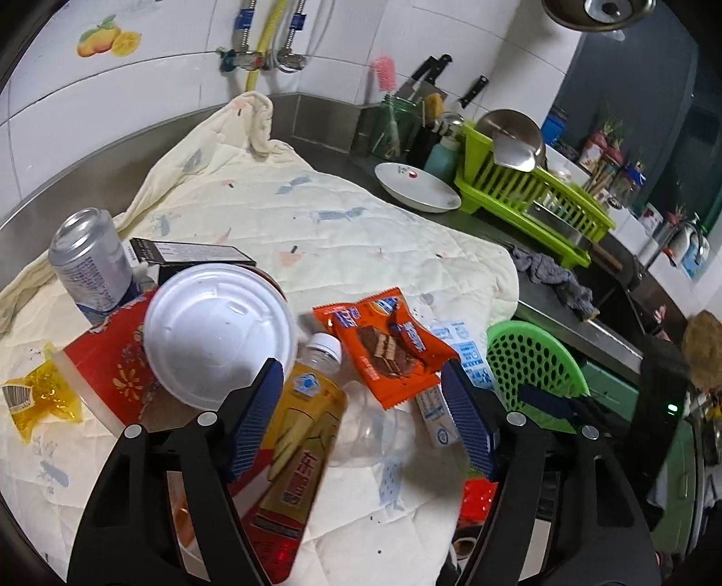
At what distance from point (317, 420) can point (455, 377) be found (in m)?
0.09

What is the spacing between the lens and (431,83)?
0.63 metres

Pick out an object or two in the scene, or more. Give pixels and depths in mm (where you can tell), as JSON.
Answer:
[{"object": "silver can", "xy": [90, 261]}, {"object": "orange wafer wrapper", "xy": [388, 346], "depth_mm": 210}, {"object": "white-lidded red cup", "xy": [212, 333], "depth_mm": 154}, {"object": "cream cloth", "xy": [316, 216], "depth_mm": 382}, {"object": "yellow-labelled plastic bottle", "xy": [298, 432], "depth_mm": 134}, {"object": "yellow wrapper", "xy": [40, 400]}]

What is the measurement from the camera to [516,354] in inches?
17.67

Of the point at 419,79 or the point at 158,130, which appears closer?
the point at 158,130

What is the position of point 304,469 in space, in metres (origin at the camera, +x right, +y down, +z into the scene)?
(-0.032, 0.096, 0.125)

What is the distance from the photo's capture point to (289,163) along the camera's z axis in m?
0.48

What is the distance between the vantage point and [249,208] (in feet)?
1.18

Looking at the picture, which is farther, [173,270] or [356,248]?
[356,248]

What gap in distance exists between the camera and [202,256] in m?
0.22

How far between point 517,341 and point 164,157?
631mm

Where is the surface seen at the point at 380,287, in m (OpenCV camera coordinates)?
(0.020, -0.004, 0.319)

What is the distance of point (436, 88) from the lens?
63.4 centimetres

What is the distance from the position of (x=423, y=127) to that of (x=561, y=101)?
1.667 ft

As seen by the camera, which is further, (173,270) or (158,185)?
(158,185)

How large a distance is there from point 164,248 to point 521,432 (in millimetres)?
266

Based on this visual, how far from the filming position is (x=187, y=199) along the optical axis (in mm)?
337

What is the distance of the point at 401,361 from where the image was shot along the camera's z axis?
202 millimetres
